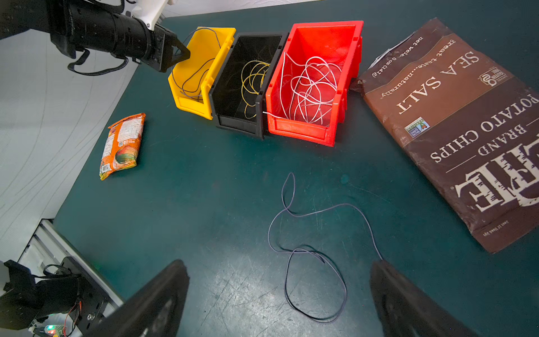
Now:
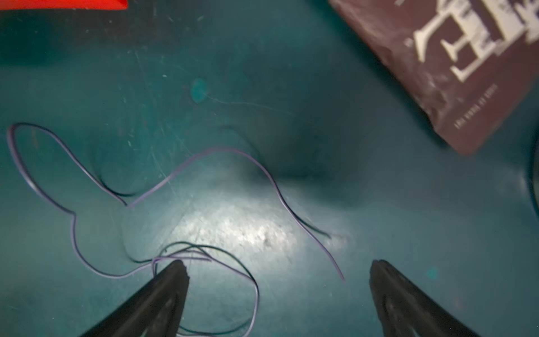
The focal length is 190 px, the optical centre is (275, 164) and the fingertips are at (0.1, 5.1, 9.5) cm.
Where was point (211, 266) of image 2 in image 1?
[322, 265]
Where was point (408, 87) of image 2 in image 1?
[453, 207]
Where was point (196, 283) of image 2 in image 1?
[310, 274]
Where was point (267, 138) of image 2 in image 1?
[372, 209]
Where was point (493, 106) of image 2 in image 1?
[507, 231]
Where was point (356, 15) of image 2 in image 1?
[427, 171]
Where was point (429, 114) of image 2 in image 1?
[466, 223]
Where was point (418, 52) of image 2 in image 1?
[457, 193]
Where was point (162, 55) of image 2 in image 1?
[332, 162]
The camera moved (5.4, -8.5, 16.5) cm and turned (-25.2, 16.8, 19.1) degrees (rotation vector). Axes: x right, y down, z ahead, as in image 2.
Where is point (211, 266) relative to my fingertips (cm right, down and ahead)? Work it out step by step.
Same point in image 1: (322, 265)
Lens distortion: small
Corrected for the turn = (322, 265) rotated by (25.2, -16.8, -19.1) degrees = (277, 163)
Shift in y = 163 − 266 = -103 px
Pixels from centre = 163 − 164 = -1 px
Depth = (focal length × move down − pixels from centre × move ahead) ÷ shift = (190 × (-8.5) − (-1) × 16.5) ÷ (-103) = (-1615 − (-16.5)) ÷ (-103) = -1598.5 ÷ (-103) = 15.5 cm
Right of the camera ≈ -5.3 cm
Down from the camera ≈ 7.8 cm
Offset = (right, down, depth) − fingertips = (-5.3, 7.8, 15.5) − (0.1, 5.1, 9.5) = (-5.4, 2.7, 6.0) cm
Between the fingers? no
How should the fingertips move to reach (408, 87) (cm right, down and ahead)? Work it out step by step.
Same point in image 1: (453, 207)
Lens distortion: small
Corrected for the turn = (453, 207) rotated by (25.2, -16.8, -19.1) degrees = (367, 78)
Shift in x = 367 − 408 = -41 px
Pixels from centre = 367 − 275 = 92 px
Depth = (focal length × move right − pixels from centre × move ahead) ÷ shift = (190 × 5.4 − 92 × 16.5) ÷ (-41) = (1026 − 1518) ÷ (-41) = -492 ÷ (-41) = 12.0 cm
Right of the camera ≈ 8.4 cm
Down from the camera ≈ -4.5 cm
Offset = (right, down, depth) − fingertips = (8.4, -4.5, 12.0) − (0.1, 5.1, 9.5) = (8.3, -9.6, 2.5) cm
Between the fingers? no
